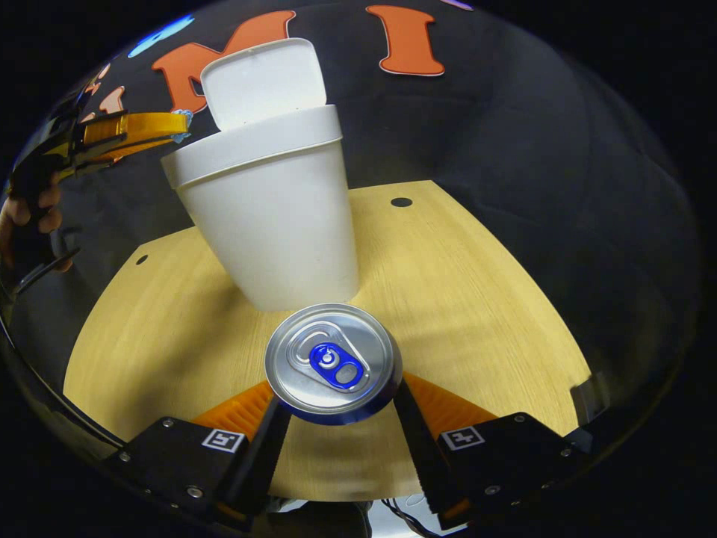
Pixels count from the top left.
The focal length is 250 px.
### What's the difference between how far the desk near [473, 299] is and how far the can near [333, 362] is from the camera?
18.7 centimeters

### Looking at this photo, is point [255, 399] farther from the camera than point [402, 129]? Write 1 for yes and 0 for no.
0

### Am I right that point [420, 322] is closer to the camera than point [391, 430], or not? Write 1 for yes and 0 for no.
0

